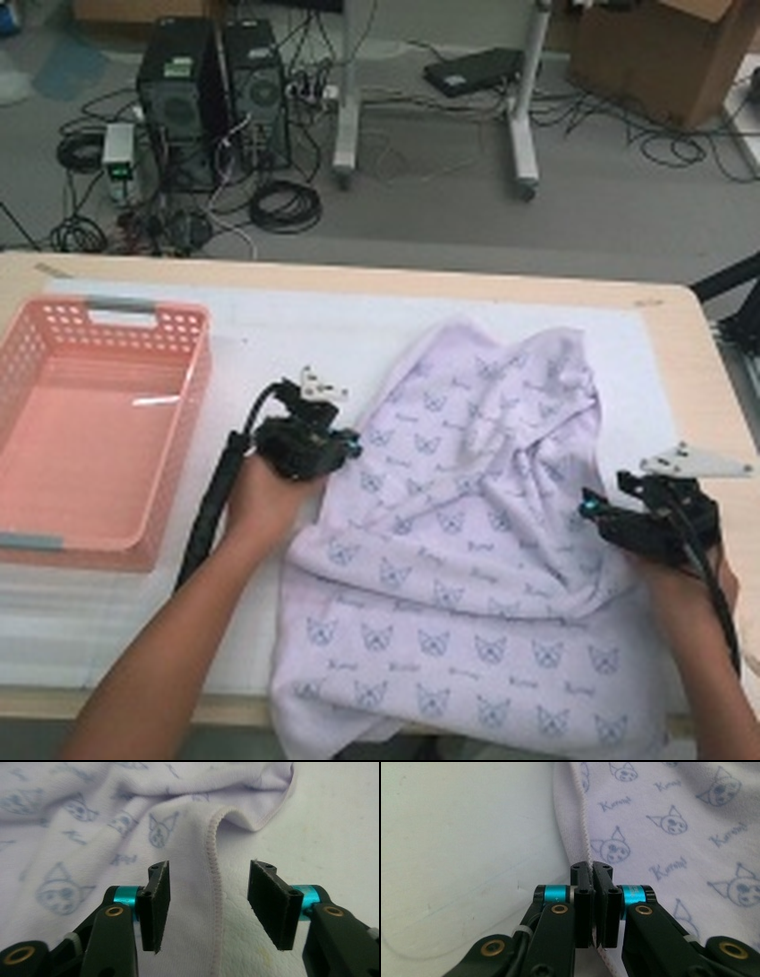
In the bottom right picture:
Prompt: Which has more distance from the camera: point <576, 812> or the stitched hem at <587, 852>? Use a full sentence.
Response: Between point <576, 812> and the stitched hem at <587, 852>, the one that lies farther from the camera is point <576, 812>.

Prompt: I'm wondering how far point <399, 809> is from the stitched hem at <587, 852>. Use a full sentence.
Response: The straight-line distance between the stitched hem at <587, 852> and point <399, 809> is 13.4 cm.

Prompt: How much distance separates the camera from point <399, 809>? Use a full sentence.
Response: The distance from the camera to point <399, 809> is 13.3 cm.

Prompt: Tell me the distance between point <576, 812> and point <512, 820>. Use a full sentence.
Response: The direct distance between point <576, 812> and point <512, 820> works out to 4.5 cm.

